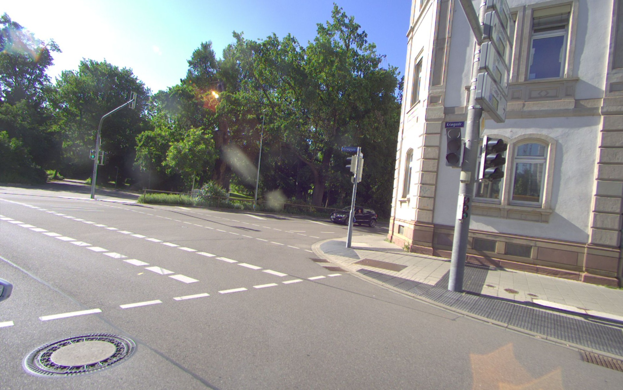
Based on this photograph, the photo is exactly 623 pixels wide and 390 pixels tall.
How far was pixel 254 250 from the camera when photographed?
9034 mm

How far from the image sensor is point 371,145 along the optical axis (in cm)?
2994

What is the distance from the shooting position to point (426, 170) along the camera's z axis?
11036 mm

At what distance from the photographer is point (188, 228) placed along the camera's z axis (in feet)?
38.4

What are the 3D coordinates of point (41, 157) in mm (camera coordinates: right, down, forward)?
(-31635, -5227, 37324)

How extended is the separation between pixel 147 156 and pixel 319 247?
2560cm

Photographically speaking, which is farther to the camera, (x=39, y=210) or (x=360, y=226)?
(x=360, y=226)

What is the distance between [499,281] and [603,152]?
459cm

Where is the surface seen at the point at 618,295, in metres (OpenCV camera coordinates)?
(7.19, 2.07, 7.54)

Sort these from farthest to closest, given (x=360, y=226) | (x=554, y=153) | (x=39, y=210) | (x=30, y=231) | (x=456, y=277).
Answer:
(x=360, y=226), (x=39, y=210), (x=554, y=153), (x=30, y=231), (x=456, y=277)

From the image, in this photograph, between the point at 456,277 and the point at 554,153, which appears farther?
the point at 554,153

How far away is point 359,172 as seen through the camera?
11.6m

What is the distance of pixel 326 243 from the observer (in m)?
12.5

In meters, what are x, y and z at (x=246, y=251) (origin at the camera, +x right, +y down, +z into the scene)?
(-1.82, 1.24, 8.75)

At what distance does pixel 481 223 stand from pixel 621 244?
3.32 m

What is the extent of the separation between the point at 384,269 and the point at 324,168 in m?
26.8

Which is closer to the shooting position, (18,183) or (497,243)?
(497,243)

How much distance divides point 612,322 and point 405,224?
7.34 m

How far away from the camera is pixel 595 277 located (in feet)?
28.1

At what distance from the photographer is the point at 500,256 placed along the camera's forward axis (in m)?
9.82

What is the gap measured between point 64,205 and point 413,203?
601 inches

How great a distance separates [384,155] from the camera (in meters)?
33.4

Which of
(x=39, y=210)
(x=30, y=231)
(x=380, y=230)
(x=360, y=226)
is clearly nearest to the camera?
(x=30, y=231)
